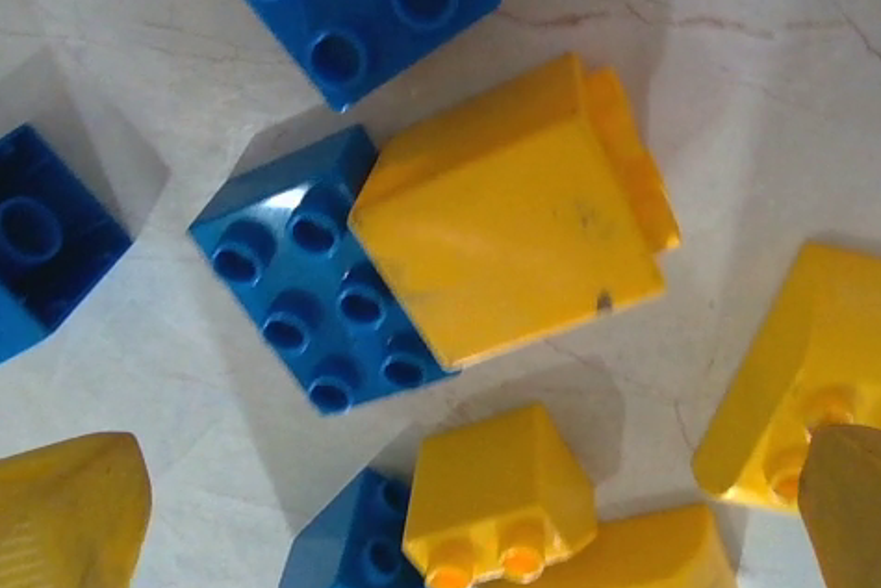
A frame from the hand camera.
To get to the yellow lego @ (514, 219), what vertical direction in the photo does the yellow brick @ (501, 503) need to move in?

up

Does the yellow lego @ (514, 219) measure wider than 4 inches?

no

